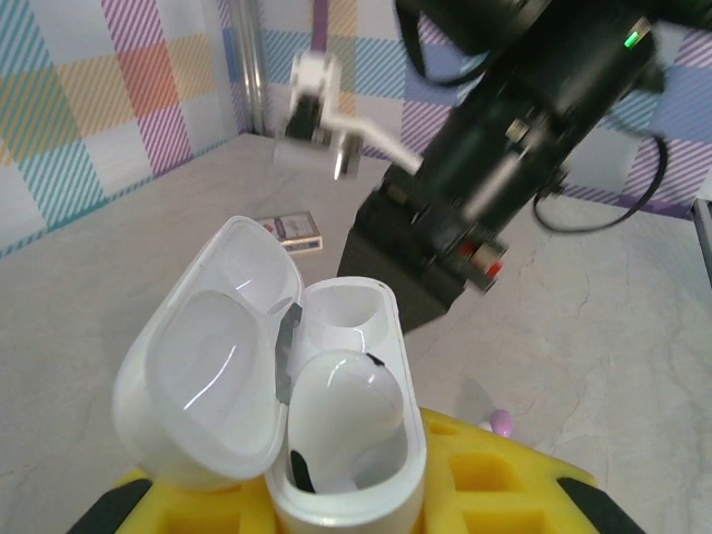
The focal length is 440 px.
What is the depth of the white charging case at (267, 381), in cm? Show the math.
Physical size ≈ 3.8 cm
Edges: (148, 323), (425, 458)
Size in pixels = √((425 - 148)² + (458 - 323)²) = 308 px
Distance from the camera = focal length · physical size / size in pixels = 440 · 3.8 / 308 = 5.4 cm
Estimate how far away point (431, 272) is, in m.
0.200
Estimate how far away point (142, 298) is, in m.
0.427
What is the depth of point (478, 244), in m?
0.182
